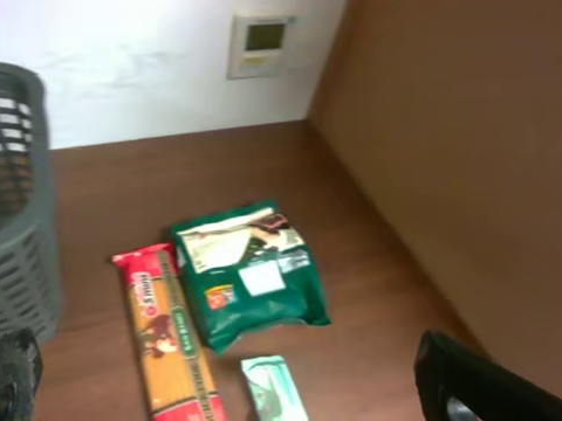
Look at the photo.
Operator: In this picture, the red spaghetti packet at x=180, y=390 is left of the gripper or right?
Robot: left
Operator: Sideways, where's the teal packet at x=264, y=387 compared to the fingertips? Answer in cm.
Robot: 4.3 cm to the right
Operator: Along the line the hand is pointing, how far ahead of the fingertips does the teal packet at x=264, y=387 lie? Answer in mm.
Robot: 270 mm
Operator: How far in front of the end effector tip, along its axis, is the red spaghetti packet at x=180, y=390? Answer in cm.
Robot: 26.7 cm
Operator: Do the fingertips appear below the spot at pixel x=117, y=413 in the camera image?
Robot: no
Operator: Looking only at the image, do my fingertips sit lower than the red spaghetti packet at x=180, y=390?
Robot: no
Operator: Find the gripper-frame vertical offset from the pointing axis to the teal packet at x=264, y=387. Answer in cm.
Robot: 33.1 cm down
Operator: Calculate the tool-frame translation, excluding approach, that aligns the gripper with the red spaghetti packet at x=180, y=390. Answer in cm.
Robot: 6.2 cm to the left, 33.3 cm down
